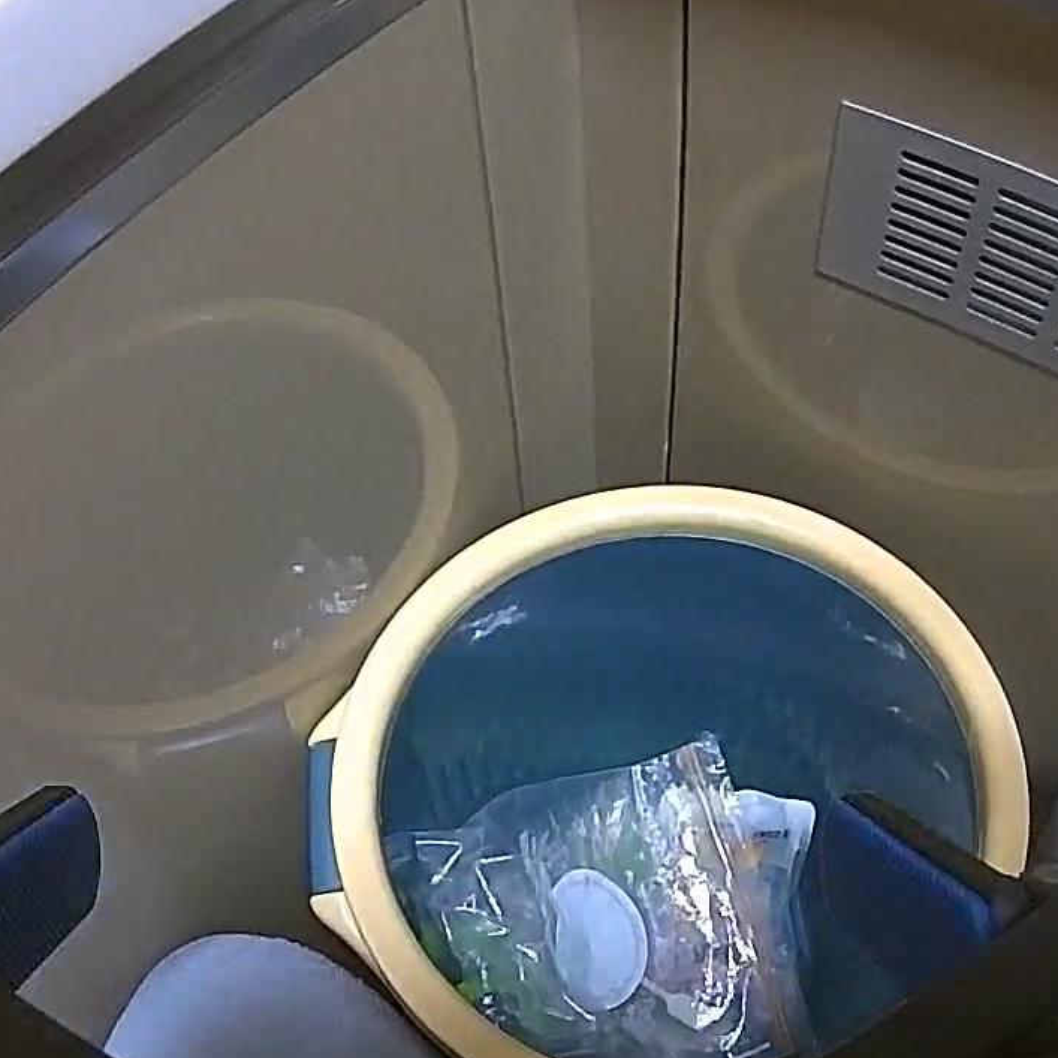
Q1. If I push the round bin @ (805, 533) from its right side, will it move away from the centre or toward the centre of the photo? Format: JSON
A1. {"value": "toward the centre"}

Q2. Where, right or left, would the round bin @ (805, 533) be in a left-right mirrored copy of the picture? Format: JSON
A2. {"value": "left"}

